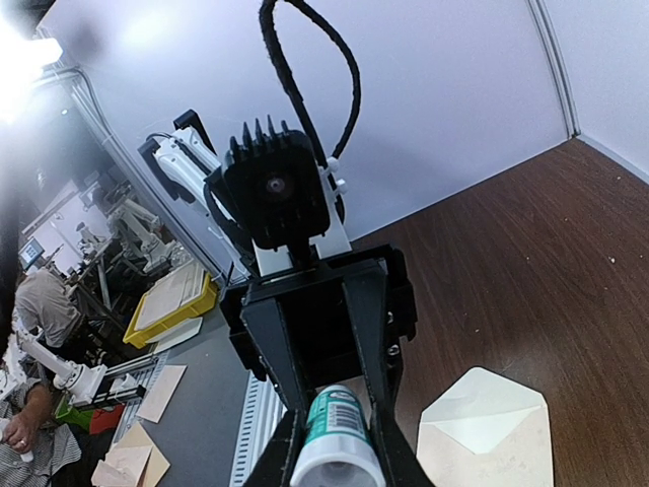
Query: If the envelope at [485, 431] were slid right in the camera's view with the gripper held still, would the two get closer?
[1] yes
[2] no
Result: 2
Query: Suppose a fan blew on the envelope from the side that faces away from the centre of the picture. Which way would it get pushed, right or left?
[1] left
[2] right
Result: 1
